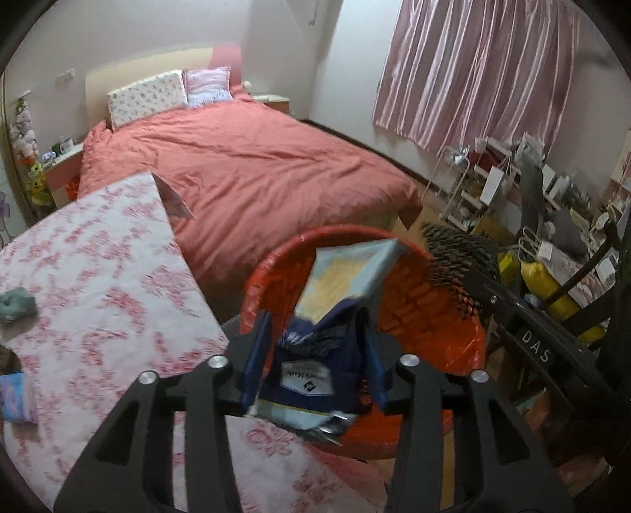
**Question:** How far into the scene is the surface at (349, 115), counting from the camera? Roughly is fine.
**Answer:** 239 cm, roughly.

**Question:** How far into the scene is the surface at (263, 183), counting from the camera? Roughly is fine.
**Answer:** 79 cm, roughly.

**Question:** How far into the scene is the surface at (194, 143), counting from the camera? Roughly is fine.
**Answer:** 102 cm, roughly.

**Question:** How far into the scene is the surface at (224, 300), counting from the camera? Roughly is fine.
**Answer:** 60 cm, roughly.

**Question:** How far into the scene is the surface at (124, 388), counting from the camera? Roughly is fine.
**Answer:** 13 cm, roughly.

